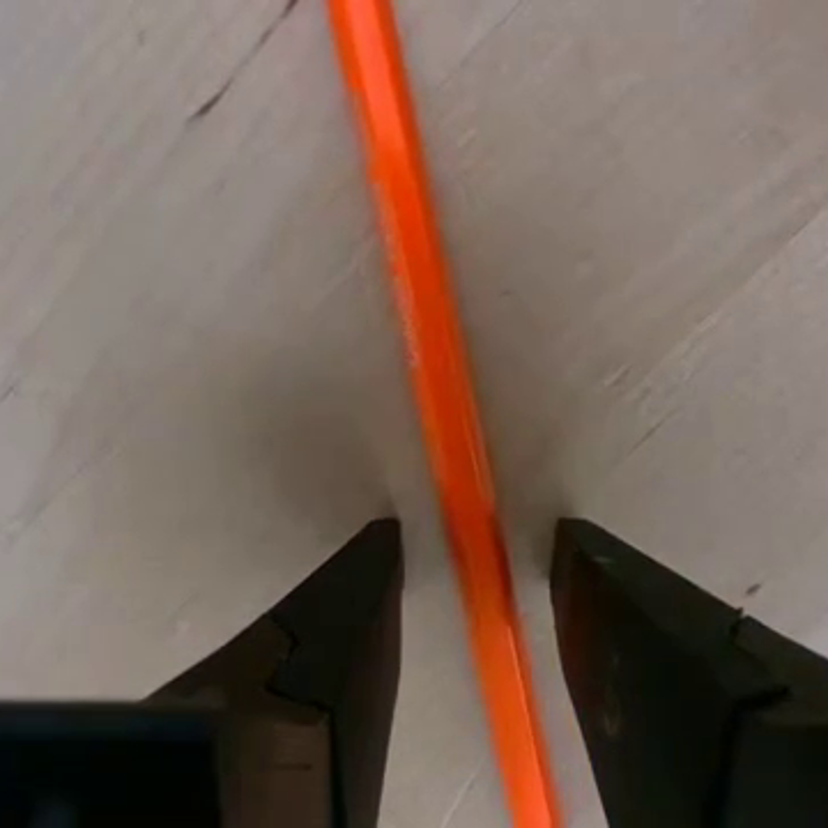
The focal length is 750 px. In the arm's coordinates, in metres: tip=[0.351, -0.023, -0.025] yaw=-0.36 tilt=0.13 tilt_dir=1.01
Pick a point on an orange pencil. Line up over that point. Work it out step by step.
Orange pencil: at (431, 394)
Spot straight below the gripper: (459, 551)
Offset right in the image ≈ -0.006 m
Offset up in the image ≈ 0.027 m
Image right, in the arm's axes = (cos(yaw), sin(yaw)) = (cos(-0.36), sin(-0.36)) = (0.936, -0.352)
Image up, in the arm's axes = (-sin(yaw), cos(yaw)) = (0.352, 0.936)
Move = offset right * image right + offset up * image up = -0.006 * (0.936, -0.352) + 0.027 * (0.352, 0.936) = (0.004, 0.027) m
New position = tip + move = (0.351, -0.023) + (0.004, 0.027) = (0.355, 0.004) m
Distance to move = sqrt(0.004^2 + 0.027^2) = 0.027 m
Lined up to begin with (within 0.02 m)? 0.027 >= 0.02, so no
